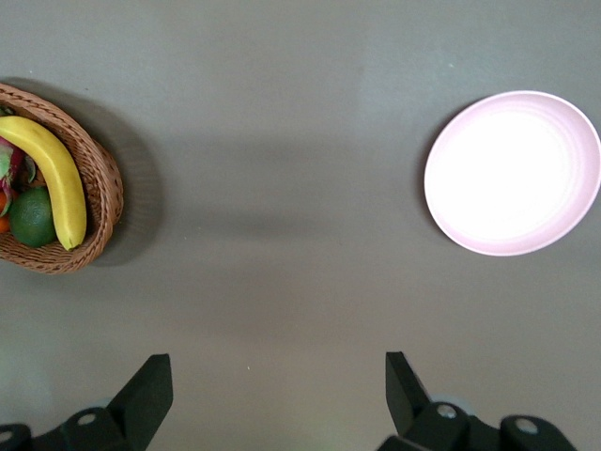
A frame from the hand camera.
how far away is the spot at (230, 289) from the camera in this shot The camera sees the spot at (230, 289) at a depth of 56.0cm.
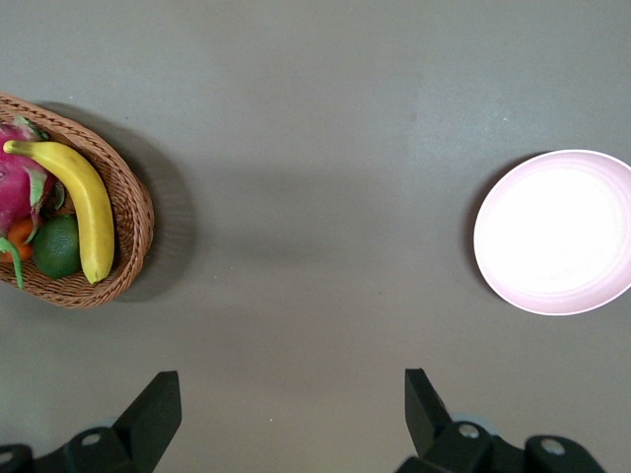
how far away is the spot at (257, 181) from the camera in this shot The camera sees the spot at (257, 181) at a depth of 50.4cm.
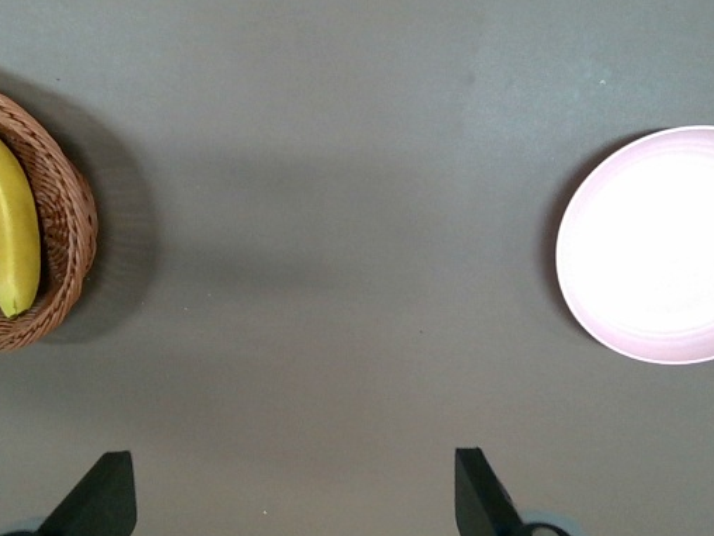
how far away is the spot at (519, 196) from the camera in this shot The camera sees the spot at (519, 196) at a depth of 47.5cm.
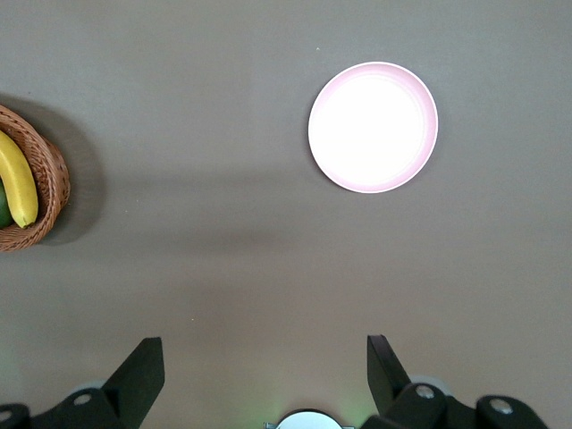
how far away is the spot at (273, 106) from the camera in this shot The camera sees the spot at (273, 106) at a depth of 55.5cm.
